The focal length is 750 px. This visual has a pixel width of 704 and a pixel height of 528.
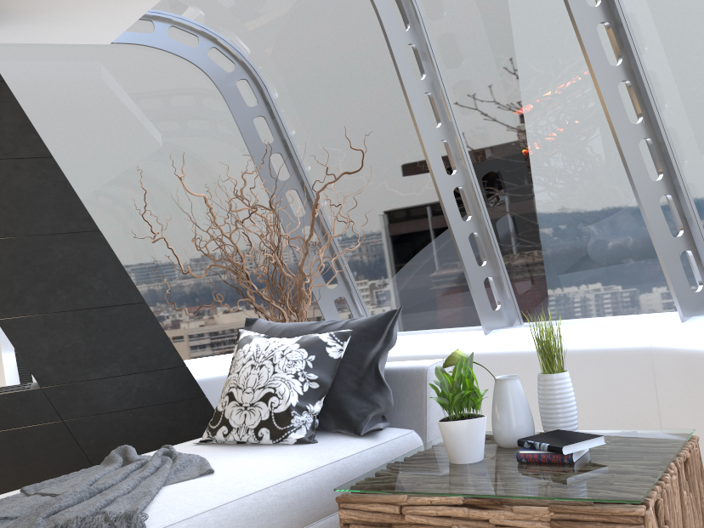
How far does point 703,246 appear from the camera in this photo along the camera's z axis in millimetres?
3749

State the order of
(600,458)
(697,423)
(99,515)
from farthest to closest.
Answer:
(697,423) > (600,458) > (99,515)

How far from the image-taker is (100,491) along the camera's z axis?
2500 mm

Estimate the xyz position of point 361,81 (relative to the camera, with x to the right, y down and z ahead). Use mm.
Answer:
(65, -1206, 4985)

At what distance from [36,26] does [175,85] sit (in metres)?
1.12

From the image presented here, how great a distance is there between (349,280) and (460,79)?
6.27 ft

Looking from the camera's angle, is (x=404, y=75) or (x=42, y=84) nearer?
(x=404, y=75)

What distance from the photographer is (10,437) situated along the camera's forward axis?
4035mm

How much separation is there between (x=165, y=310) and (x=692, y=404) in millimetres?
3465

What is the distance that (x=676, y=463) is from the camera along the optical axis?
2289mm

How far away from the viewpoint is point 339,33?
195 inches

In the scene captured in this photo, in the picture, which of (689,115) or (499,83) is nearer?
(689,115)

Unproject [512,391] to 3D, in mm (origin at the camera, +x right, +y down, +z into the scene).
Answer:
(577, 459, 2712)

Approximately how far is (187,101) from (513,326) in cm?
283

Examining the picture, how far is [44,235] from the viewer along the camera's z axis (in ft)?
13.8

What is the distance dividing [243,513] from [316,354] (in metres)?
0.97

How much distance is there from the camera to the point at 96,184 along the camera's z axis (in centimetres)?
521

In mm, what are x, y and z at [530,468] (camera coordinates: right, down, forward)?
(567, 646, 2383)

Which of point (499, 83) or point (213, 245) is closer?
point (499, 83)

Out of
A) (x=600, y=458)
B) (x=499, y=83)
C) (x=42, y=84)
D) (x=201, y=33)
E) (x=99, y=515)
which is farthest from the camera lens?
(x=201, y=33)

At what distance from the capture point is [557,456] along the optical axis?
2393 mm

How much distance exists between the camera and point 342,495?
2436mm

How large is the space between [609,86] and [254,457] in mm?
2367
